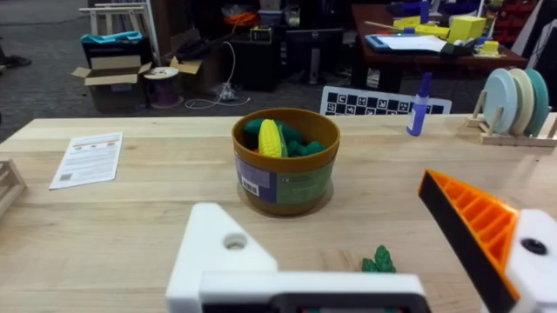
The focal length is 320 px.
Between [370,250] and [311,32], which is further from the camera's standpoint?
[311,32]

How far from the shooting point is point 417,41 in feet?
4.958

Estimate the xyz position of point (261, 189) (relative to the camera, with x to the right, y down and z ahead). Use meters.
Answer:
(-0.019, 0.038, 0.402)

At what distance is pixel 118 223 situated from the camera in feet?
1.355

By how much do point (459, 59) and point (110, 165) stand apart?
4.800 ft

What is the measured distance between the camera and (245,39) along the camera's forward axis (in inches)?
120.55

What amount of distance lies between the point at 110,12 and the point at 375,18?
2742mm

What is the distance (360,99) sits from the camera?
1.654m

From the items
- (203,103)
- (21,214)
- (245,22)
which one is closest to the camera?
(21,214)

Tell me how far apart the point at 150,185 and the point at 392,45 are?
1.322m

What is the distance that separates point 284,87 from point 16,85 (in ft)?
9.552

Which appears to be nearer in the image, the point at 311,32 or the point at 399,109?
the point at 399,109

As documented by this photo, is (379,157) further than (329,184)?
Yes

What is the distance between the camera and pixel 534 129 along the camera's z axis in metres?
0.548

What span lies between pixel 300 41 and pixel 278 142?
123.69 inches

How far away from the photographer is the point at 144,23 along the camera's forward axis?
3.329 metres

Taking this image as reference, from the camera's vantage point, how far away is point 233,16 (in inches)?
147.03

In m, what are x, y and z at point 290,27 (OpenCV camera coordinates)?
(0.154, -1.454, 3.480)

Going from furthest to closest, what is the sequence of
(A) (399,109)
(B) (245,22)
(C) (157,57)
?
(B) (245,22) > (C) (157,57) > (A) (399,109)

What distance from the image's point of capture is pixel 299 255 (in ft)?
1.202

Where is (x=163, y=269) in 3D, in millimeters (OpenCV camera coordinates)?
(-125, 121, 351)

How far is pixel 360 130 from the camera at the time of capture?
2.038 feet

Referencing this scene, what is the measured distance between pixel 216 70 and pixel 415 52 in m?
2.252
